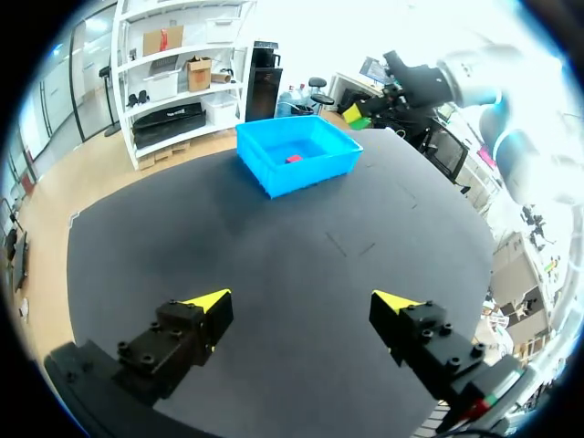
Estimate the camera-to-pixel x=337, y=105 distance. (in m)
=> Somewhere near 2.491 m.
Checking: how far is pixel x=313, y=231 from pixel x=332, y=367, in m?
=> It comes to 0.209 m.
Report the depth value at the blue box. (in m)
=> Roughly 0.300 m from the viewpoint.
